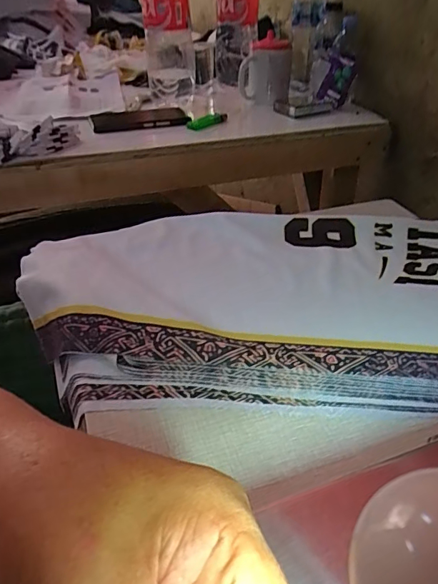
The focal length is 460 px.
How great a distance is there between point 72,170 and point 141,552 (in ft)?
2.08

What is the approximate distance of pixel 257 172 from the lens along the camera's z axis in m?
0.77

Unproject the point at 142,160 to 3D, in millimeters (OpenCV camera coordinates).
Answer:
(-114, -197, 686)

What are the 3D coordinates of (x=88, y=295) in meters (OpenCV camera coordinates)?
(-0.129, 0.004, 0.456)

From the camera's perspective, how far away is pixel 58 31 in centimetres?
137.5

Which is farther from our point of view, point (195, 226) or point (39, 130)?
point (39, 130)

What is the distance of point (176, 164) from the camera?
70.3cm

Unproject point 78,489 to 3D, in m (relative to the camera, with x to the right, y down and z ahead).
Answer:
(-0.041, 0.058, 0.135)

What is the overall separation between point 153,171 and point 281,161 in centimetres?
22.0

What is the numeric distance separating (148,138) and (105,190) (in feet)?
0.47

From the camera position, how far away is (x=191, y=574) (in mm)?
127

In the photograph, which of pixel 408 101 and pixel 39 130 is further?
pixel 408 101

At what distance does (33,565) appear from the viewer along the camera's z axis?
0.12 metres

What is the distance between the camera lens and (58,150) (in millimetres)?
669

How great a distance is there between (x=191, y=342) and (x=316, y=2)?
819mm

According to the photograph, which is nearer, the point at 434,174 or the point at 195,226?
the point at 195,226

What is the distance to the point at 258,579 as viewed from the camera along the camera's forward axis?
0.13 m

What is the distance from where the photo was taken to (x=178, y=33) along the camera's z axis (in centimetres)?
81.1

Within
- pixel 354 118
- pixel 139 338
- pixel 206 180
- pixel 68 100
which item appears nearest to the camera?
pixel 139 338

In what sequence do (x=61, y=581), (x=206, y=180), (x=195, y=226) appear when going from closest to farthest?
(x=61, y=581) → (x=195, y=226) → (x=206, y=180)

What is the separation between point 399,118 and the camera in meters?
0.81

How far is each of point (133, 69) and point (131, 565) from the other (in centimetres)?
107.9

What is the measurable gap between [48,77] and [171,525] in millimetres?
1122
